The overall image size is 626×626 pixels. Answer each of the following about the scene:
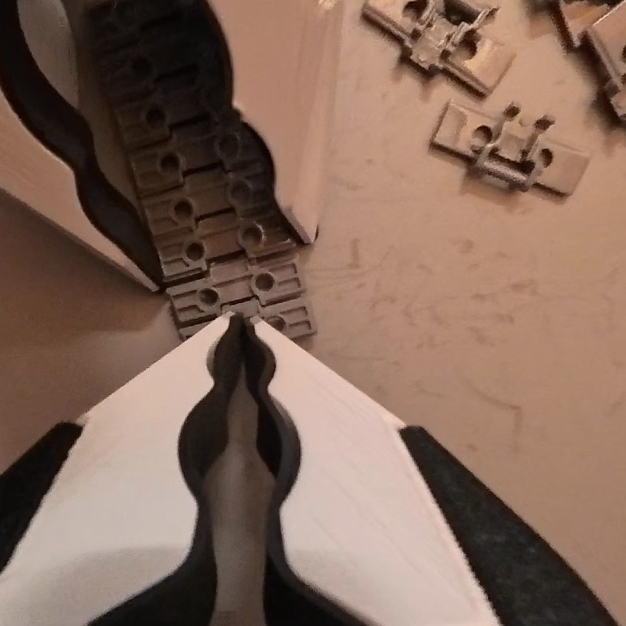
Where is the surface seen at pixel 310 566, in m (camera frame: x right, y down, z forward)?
(-0.001, 0.034, 0.069)

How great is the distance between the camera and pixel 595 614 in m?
0.067

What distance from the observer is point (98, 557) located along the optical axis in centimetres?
6.6

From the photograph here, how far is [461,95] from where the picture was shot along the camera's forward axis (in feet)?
0.506

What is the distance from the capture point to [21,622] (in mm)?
57

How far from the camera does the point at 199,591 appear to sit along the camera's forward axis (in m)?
0.066

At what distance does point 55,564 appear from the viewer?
0.211 feet

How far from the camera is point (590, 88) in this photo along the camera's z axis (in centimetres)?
15.4

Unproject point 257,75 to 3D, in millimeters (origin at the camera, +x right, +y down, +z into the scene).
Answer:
(-12, -42, 106)

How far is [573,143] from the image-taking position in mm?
156

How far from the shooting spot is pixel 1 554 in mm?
65
